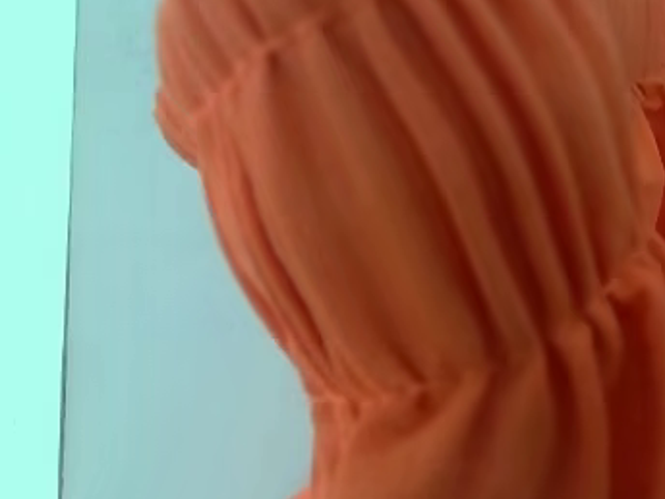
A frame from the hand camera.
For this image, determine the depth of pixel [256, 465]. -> 233 mm.
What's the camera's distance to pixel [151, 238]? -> 291 mm.
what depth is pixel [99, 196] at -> 313 mm.
